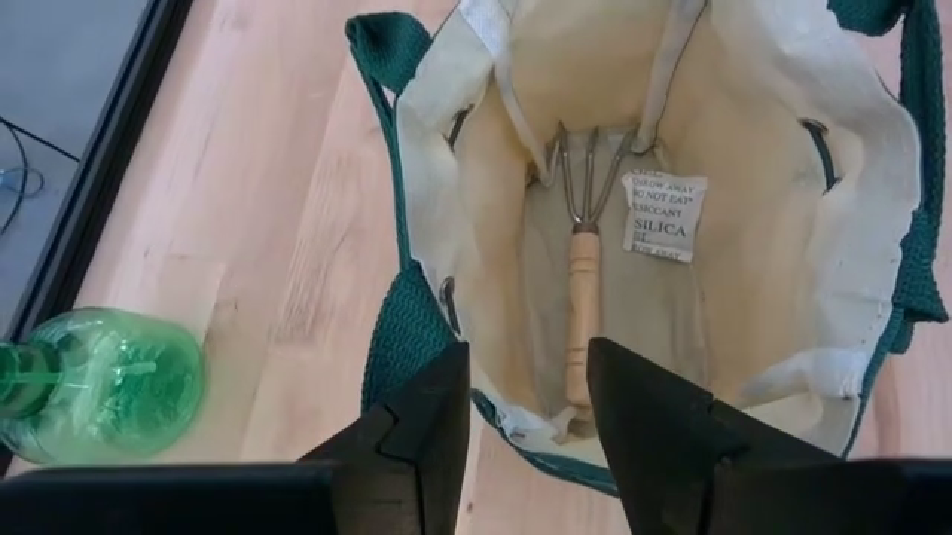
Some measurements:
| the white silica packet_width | 3.5 cm |
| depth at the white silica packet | 25.6 cm |
